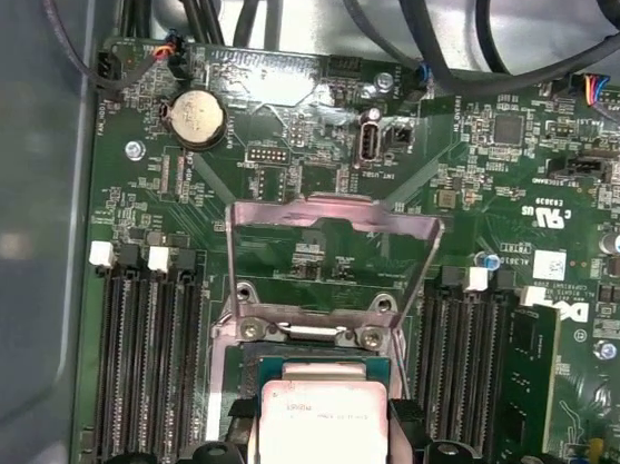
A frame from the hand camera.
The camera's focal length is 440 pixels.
### Camera-to-chip at <508, 125> range?
Approximately 7 inches.

### what is distance between the green motherboard at <530, 361> and the chip at <508, 125>
Approximately 4 inches.

